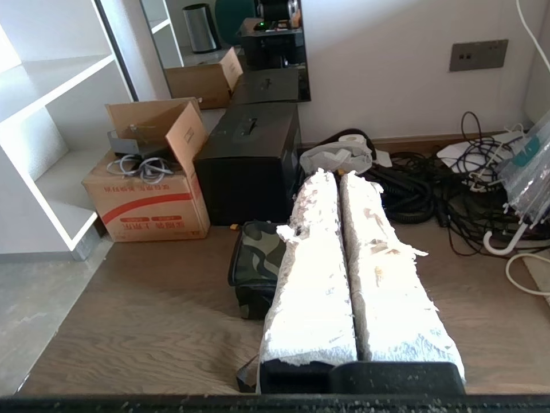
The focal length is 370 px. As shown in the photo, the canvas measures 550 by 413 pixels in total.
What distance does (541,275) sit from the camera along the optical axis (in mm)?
860

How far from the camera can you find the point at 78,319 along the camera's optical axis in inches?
39.39

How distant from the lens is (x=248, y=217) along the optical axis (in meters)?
1.169

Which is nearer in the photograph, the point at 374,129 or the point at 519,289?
the point at 519,289

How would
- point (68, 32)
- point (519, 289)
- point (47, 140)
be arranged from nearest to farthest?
point (519, 289) → point (68, 32) → point (47, 140)

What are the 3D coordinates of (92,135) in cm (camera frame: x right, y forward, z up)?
(-70.3, 149.0, 27.7)

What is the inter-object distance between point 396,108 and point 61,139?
1.286 m

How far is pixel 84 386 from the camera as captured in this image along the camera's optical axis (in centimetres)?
83.6

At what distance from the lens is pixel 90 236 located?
3.965 feet

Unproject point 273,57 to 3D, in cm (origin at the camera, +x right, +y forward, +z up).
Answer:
(-0.2, 124.7, 50.1)

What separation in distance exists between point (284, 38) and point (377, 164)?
535 millimetres

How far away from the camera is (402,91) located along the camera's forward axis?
4.171ft

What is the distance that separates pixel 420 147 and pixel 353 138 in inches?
10.70

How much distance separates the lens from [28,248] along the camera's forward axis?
1.065m

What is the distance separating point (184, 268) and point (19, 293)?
473mm

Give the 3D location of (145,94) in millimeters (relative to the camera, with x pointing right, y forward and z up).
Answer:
(-474, 1402, 411)

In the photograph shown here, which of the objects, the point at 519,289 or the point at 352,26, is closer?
the point at 519,289

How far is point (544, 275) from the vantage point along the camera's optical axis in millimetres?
859

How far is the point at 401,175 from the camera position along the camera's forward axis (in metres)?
1.198

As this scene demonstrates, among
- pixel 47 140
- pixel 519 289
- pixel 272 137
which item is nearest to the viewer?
pixel 519 289

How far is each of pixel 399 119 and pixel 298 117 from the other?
1.225 feet

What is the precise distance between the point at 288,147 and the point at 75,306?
0.738 metres

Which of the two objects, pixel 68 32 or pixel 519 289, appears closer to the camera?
pixel 519 289
